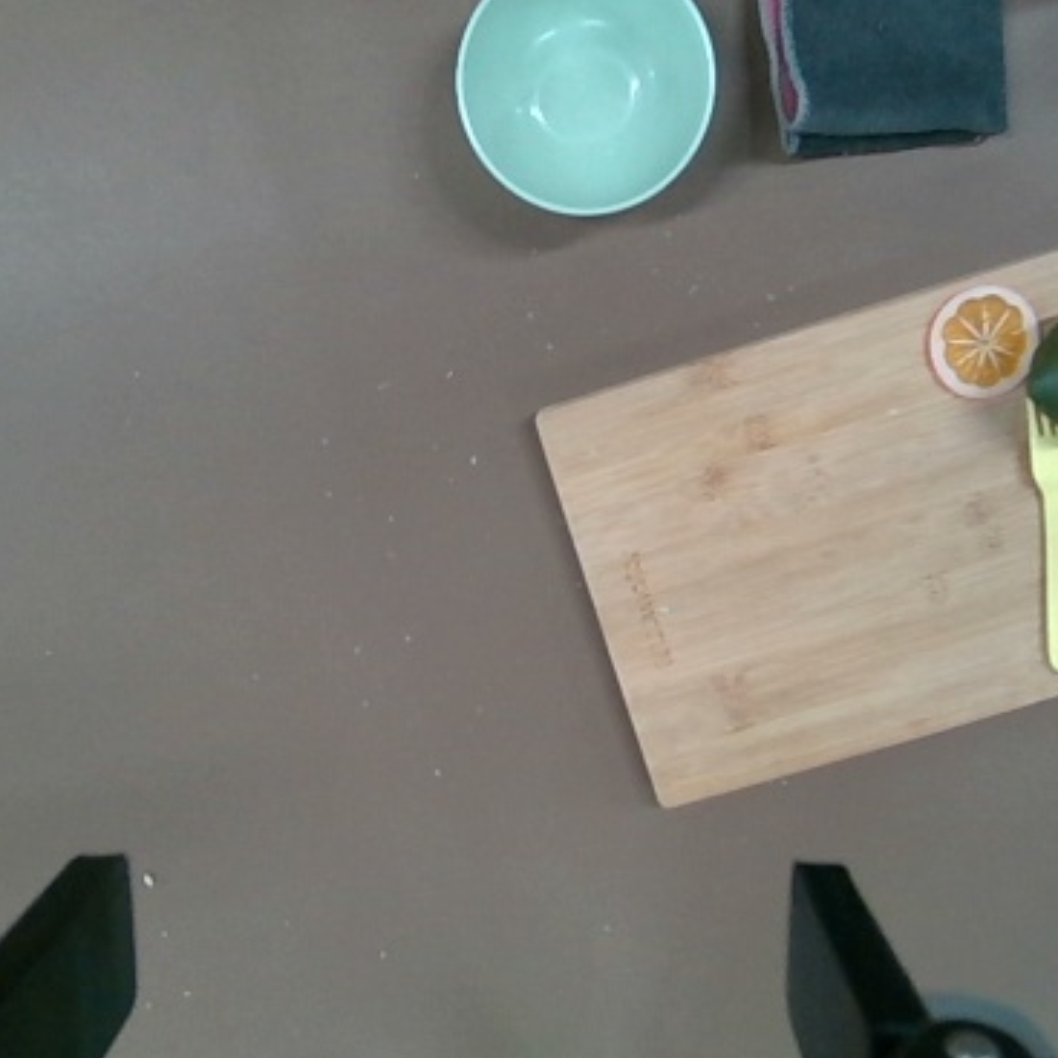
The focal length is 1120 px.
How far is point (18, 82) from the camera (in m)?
0.570
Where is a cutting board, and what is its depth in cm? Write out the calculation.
Pixel: (828, 537)
Opposite edges: (839, 318), (962, 723)
Size in pixels = √((962 − 839)² + (723 − 318)²) = 423 px
Actual size ≈ 23.8 cm
Distance = focal length × actual size ÷ size in pixels = 1120 × 23.8 ÷ 423 = 63.0 cm
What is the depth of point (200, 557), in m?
0.621
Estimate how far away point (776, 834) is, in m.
0.651
